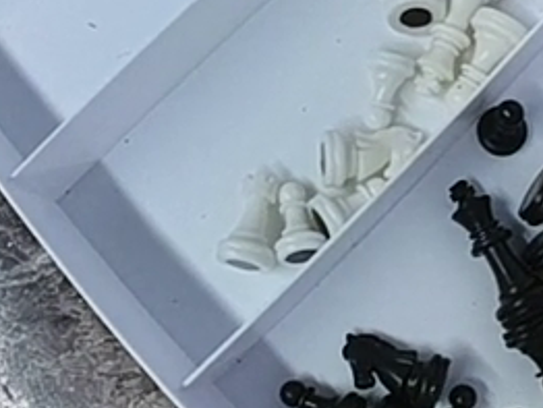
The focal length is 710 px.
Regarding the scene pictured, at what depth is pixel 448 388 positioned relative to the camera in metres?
0.20

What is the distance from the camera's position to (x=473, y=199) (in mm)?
202

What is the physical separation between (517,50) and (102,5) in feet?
0.48

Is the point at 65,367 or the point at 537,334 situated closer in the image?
the point at 537,334

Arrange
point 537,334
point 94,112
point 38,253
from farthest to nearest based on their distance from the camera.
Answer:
point 38,253 > point 94,112 > point 537,334

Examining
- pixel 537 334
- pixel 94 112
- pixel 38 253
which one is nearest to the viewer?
pixel 537 334

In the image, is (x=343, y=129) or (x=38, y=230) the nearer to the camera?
(x=38, y=230)

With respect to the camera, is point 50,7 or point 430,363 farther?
point 50,7

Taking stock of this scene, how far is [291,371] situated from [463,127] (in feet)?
0.29

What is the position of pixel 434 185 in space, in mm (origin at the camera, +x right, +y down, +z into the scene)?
(50, -5, 213)

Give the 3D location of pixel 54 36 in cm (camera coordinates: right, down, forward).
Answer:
(-8.0, -5.9, 24.6)

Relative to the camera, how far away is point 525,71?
21.4 cm

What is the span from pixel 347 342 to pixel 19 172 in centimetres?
10.8

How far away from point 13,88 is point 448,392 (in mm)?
179

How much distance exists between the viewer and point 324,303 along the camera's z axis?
212mm

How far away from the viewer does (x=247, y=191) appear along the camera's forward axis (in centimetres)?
21.7

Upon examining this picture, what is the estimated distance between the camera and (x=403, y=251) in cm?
21.0

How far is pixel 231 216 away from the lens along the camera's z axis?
0.22 metres

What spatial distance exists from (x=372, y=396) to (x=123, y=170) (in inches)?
4.18

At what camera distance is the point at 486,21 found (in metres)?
0.21

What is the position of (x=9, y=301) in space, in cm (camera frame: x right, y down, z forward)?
(-8.9, 3.5, 23.2)

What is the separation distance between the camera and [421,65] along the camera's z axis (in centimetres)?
21.6

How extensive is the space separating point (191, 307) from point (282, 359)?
0.106 feet
